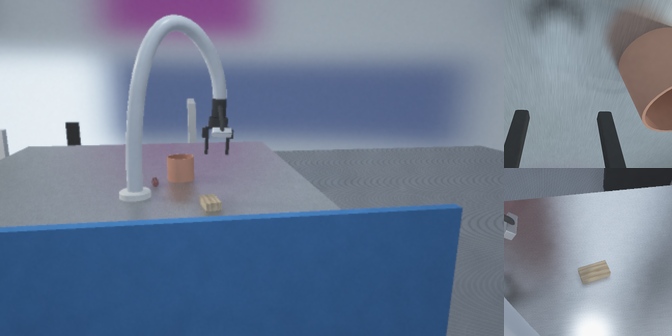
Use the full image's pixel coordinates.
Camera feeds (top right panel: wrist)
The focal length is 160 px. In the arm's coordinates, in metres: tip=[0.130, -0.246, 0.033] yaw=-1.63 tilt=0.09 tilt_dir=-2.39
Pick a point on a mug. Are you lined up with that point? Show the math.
Mug: at (654, 77)
Where the gripper would land: (560, 58)
Error right in the image ≈ 0.086 m
Error up in the image ≈ 0.022 m (measured in the arm's xy plane; from this camera angle, the point appears below the landing spot)
Image right, in the arm's axes = (cos(yaw), sin(yaw)) = (cos(-1.63), sin(-1.63)) = (-0.059, -0.998)
Image up, in the arm's axes = (-sin(yaw), cos(yaw)) = (0.998, -0.059)
Move = error right * image right + error up * image up = 0.086 * (-0.059, -0.998) + 0.022 * (0.998, -0.059) = (0.017, -0.087) m
New position = tip + move = (0.130, -0.246) + (0.017, -0.087) = (0.147, -0.333) m
Length of the move = sqrt(0.017^2 + (-0.087)^2) = 0.089 m
Lined up (within 0.02 m)? 0.089 >= 0.02, so no
